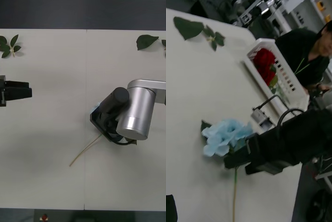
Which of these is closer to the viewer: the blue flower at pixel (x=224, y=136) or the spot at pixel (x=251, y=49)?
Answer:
blue flower at pixel (x=224, y=136)
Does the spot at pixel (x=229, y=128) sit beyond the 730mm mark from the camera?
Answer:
nope
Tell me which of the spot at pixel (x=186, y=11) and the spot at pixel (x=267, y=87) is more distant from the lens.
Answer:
spot at pixel (x=186, y=11)
